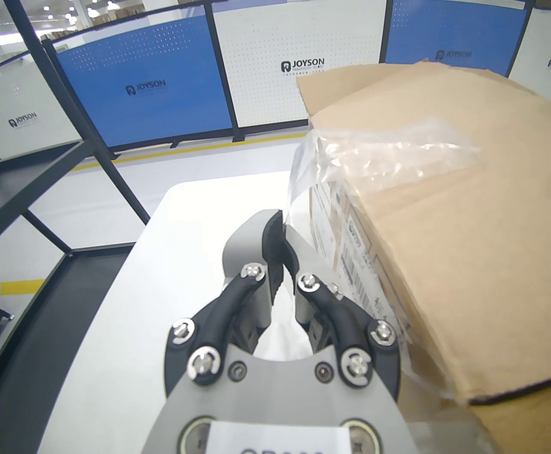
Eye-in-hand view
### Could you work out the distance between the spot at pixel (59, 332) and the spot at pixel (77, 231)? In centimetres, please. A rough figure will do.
About 136 centimetres, straight-line.

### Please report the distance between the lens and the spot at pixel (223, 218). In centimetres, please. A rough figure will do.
37 centimetres or so.

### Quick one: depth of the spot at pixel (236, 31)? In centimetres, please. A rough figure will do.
Roughly 177 centimetres from the viewpoint.

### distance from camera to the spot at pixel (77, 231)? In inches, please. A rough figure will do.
About 57 inches from the camera.

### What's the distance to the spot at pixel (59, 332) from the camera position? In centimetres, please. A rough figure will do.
Looks like 49 centimetres.

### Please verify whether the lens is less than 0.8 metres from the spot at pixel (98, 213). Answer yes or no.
no

